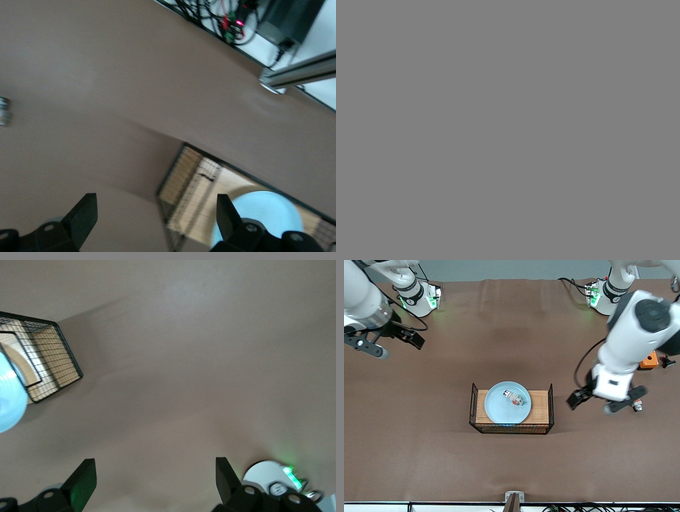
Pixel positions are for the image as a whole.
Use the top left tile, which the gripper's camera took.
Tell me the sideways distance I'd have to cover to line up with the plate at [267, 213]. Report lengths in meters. right by 0.206 meters
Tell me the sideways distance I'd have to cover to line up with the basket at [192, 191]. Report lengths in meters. right by 0.052 meters
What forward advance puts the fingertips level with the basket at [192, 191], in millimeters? about 214 millimeters
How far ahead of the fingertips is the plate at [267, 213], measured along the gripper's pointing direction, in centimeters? about 22.8 centimeters
